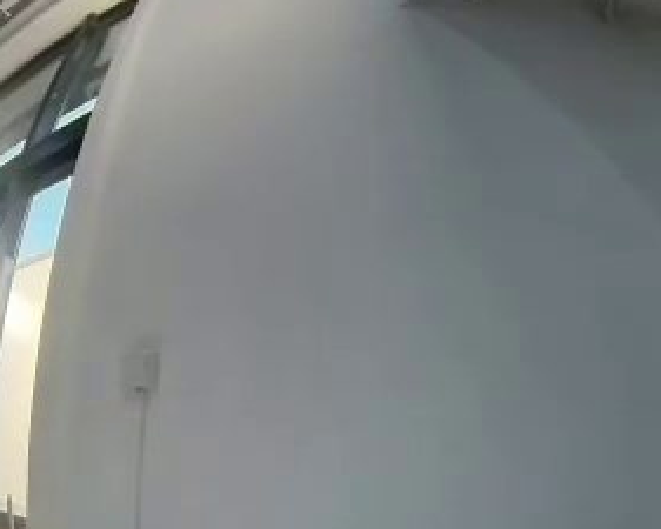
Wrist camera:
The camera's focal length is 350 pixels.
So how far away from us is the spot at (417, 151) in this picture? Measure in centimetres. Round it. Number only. 85
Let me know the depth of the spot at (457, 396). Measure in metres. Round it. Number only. 0.59
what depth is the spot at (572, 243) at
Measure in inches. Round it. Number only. 27
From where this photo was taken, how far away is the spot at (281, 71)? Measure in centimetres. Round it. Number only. 108
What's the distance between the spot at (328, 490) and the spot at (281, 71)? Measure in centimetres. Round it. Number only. 112
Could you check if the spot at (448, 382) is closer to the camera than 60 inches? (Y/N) Y
